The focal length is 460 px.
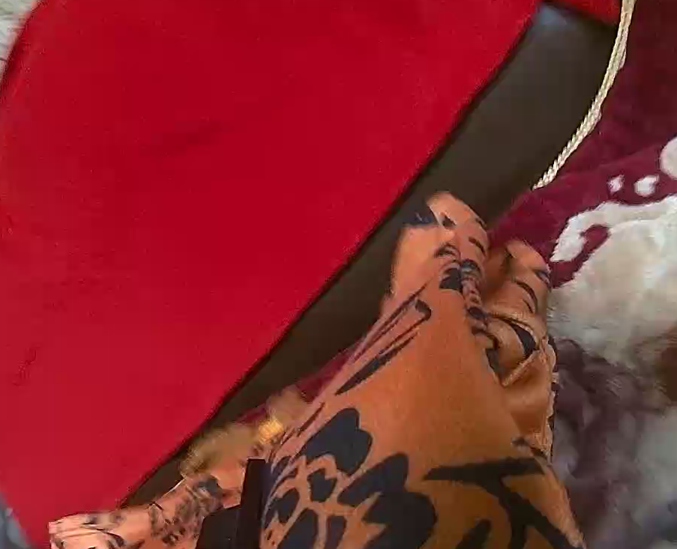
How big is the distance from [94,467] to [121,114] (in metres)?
0.49

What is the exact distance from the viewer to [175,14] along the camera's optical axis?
375 mm

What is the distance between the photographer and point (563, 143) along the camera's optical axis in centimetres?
36.1

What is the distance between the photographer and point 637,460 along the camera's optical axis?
0.18 m

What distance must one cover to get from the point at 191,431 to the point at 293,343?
0.598 feet

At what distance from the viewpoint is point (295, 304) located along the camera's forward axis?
1.463ft

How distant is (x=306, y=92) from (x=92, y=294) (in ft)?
1.13

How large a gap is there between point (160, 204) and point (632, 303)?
1.397 ft

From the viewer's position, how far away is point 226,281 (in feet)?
1.50

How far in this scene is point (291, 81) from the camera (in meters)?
0.38

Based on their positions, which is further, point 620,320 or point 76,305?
point 76,305

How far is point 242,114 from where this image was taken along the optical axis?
40.3 centimetres

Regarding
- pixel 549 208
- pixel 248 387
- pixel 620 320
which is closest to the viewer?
pixel 620 320

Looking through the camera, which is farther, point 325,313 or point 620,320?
point 325,313

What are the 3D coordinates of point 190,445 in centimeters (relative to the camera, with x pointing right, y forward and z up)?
(-17.9, 51.5, -20.6)

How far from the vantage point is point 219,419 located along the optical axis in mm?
500

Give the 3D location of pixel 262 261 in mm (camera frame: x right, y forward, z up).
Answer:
(-72, 443, 13)
